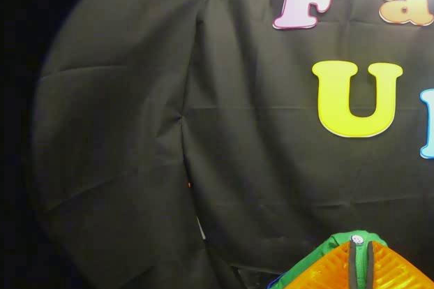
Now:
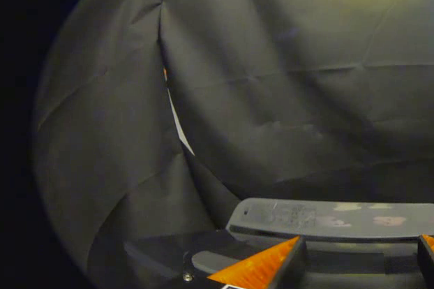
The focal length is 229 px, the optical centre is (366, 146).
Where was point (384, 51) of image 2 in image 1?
[367, 189]
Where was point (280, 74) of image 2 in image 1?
[284, 204]
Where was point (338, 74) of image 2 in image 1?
[330, 207]
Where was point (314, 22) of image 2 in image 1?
[312, 165]
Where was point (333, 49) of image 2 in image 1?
[327, 188]
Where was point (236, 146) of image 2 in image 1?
[246, 251]
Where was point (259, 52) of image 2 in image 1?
[269, 186]
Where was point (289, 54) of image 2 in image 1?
[292, 190]
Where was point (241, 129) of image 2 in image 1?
[252, 240]
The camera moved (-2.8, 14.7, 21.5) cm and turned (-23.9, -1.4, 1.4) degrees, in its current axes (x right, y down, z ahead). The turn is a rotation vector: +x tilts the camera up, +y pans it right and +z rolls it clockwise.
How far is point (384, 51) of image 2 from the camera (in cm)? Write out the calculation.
In image 1: (367, 189)
Lens distortion: too large to triangulate
Estimated depth ≈ 61.0 cm
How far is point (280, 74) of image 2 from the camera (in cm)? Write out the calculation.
In image 1: (284, 204)
Lens distortion: too large to triangulate
Estimated depth ≈ 57.7 cm
